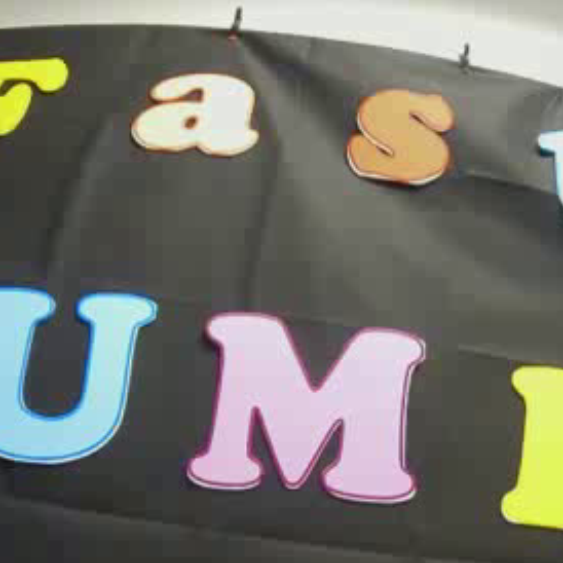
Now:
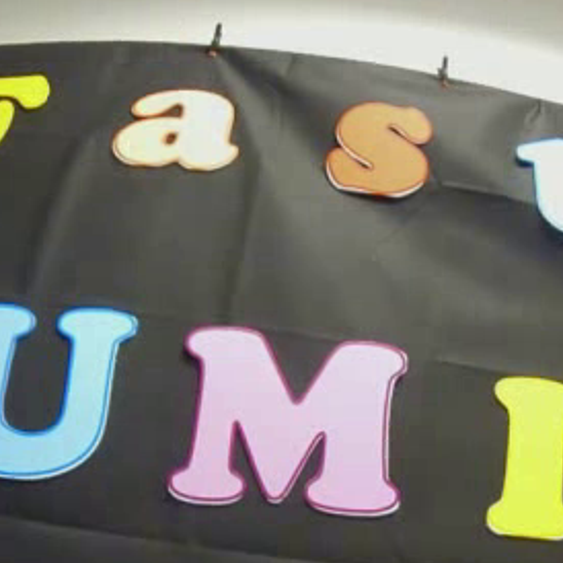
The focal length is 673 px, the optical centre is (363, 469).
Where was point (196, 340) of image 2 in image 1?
[216, 325]
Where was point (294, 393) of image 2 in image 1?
[313, 379]
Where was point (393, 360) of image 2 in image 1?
[412, 348]
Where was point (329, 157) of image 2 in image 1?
[350, 143]
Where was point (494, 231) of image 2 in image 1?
[514, 219]
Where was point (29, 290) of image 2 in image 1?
[49, 275]
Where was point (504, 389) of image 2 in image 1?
[521, 378]
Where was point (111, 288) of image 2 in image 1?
[132, 273]
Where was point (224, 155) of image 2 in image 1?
[245, 140]
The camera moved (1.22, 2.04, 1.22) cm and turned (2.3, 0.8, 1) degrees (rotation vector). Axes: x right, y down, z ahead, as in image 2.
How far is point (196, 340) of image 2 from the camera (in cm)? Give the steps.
In image 1: (216, 325)
Lens distortion: too large to triangulate
Depth ≈ 100.9 cm
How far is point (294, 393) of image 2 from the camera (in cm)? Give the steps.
In image 1: (313, 379)
Lens distortion: too large to triangulate
Depth ≈ 102.3 cm
